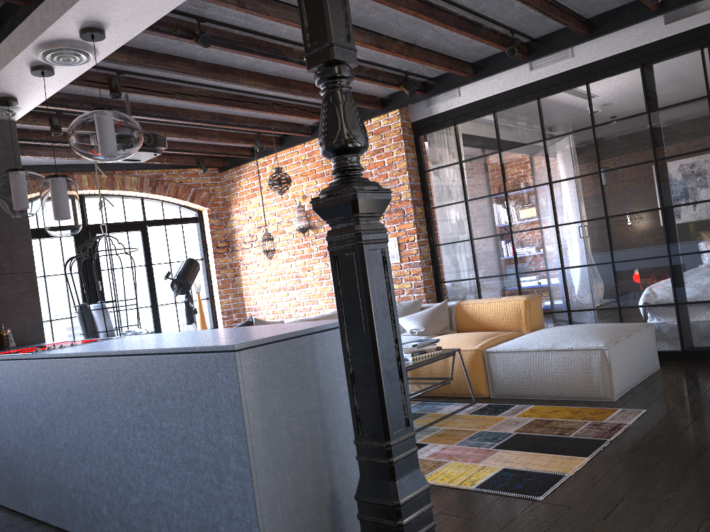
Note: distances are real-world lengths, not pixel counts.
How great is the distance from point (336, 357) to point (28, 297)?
2990 mm

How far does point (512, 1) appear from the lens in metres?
4.27

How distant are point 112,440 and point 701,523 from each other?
86.7 inches

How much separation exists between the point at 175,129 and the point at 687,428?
16.7 feet

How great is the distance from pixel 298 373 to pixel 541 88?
4130 millimetres

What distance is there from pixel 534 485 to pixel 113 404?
1.78 metres

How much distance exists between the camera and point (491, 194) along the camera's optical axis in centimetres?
573

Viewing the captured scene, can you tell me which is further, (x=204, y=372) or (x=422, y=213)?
(x=422, y=213)

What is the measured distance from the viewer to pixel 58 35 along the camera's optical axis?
312 centimetres

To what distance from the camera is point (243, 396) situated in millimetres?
1922

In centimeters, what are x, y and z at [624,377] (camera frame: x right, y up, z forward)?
(174, -72, 397)

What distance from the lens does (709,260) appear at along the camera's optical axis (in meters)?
4.60

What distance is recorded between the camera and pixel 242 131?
22.1ft

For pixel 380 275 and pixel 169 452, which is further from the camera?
pixel 169 452

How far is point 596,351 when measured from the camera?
3.89 m

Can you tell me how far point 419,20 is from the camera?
4.38 metres

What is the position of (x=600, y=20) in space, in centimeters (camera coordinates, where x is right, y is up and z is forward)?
(188, 188, 474)

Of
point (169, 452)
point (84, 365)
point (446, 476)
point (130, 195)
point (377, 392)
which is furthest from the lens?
point (130, 195)

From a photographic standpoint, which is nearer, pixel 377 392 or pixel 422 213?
pixel 377 392

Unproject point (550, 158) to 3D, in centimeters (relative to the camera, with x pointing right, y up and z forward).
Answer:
(169, 93, 534)

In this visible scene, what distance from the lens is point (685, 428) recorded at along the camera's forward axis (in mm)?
3126

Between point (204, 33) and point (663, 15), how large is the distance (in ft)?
11.1

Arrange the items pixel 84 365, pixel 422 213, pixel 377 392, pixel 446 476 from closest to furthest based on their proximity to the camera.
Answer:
pixel 377 392, pixel 84 365, pixel 446 476, pixel 422 213
